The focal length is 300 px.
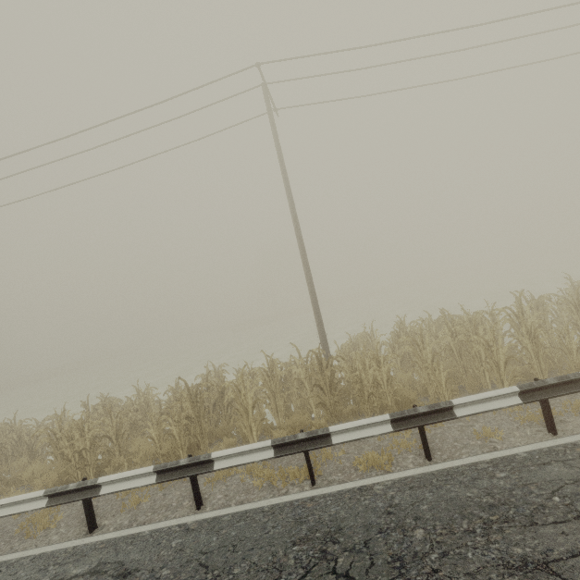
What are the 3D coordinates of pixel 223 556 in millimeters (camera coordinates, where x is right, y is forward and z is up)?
(-848, 3752, -3399)

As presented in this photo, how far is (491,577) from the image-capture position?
271 cm

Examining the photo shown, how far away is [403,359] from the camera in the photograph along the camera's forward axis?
9406mm

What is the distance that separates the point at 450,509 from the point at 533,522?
821 mm

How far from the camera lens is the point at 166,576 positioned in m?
3.65

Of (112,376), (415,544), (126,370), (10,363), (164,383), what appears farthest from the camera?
(10,363)

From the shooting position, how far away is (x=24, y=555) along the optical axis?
15.9 feet

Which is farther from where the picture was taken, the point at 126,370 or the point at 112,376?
the point at 126,370

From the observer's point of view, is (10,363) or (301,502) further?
(10,363)

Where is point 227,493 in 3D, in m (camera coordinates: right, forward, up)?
(-1.16, 5.44, -3.76)

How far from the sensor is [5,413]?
27.3 m

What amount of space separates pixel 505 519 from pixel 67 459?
28.6ft

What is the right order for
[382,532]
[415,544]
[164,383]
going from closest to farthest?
[415,544] < [382,532] < [164,383]

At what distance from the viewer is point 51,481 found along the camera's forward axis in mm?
6900

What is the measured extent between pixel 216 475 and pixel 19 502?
3.32 metres

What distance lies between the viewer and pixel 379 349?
11.1m

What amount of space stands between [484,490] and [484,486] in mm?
100

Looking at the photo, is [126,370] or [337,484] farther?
[126,370]

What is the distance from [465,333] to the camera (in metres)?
7.88

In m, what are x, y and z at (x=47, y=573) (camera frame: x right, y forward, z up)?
(-3.49, 4.25, -4.08)
